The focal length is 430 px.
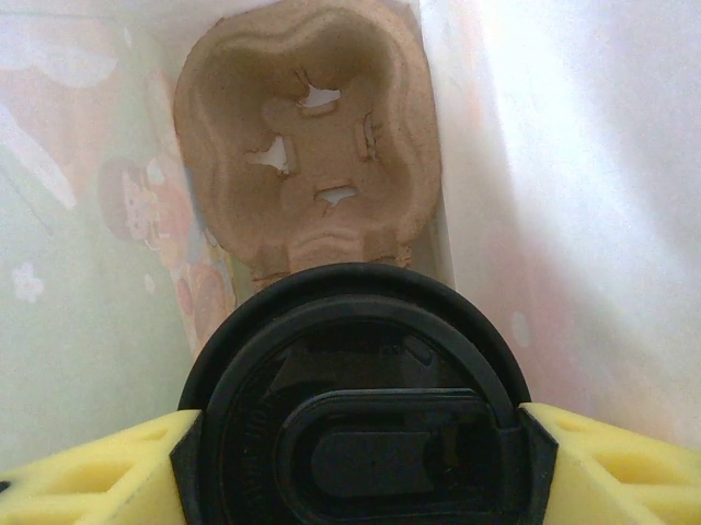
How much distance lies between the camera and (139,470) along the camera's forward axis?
0.067 m

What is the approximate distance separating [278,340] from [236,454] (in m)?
0.024

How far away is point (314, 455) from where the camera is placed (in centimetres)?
8.4

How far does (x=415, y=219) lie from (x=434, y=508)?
0.110 meters

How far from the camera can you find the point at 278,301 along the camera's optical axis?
0.305 feet

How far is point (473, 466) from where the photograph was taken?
8.5 centimetres

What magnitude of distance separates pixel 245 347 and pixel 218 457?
0.022m

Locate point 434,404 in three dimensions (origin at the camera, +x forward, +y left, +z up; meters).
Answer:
(0.084, -0.016, -0.028)

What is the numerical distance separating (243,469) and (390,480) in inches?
1.16

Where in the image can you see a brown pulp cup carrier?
(308, 143)

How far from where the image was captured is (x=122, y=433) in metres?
0.080

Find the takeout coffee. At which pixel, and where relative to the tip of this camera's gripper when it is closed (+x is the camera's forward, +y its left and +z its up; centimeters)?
(356, 428), offset (-0.8, 0.1, 0.3)

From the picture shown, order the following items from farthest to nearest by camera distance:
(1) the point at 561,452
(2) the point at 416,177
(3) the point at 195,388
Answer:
(2) the point at 416,177 → (3) the point at 195,388 → (1) the point at 561,452

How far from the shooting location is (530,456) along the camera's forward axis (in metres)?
0.080

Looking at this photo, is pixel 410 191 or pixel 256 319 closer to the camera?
pixel 256 319

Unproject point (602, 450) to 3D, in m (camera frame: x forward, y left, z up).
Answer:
(0.070, -0.041, -0.031)

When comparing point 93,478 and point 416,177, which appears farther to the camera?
point 416,177

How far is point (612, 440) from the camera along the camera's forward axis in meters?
0.073

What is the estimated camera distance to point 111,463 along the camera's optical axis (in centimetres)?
7.1
